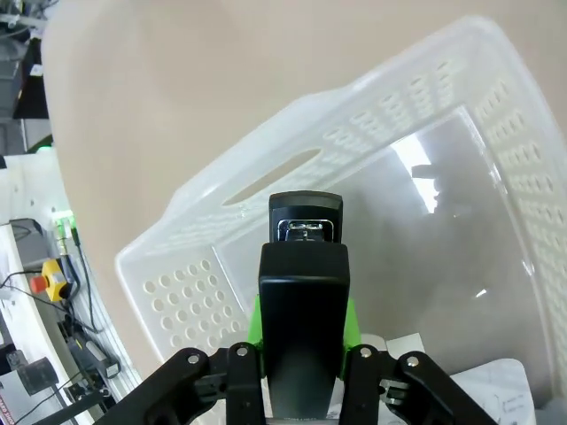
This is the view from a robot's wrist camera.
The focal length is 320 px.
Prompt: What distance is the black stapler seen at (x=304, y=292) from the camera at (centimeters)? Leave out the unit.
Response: 9.6

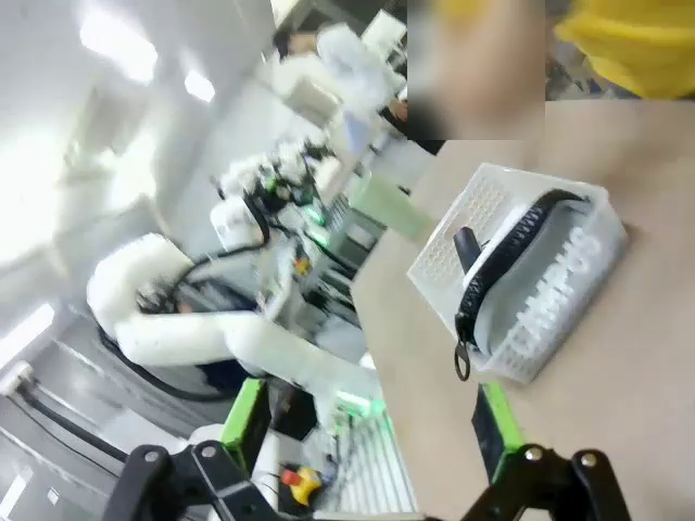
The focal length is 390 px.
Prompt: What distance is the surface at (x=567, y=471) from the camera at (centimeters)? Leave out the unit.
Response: 8.5

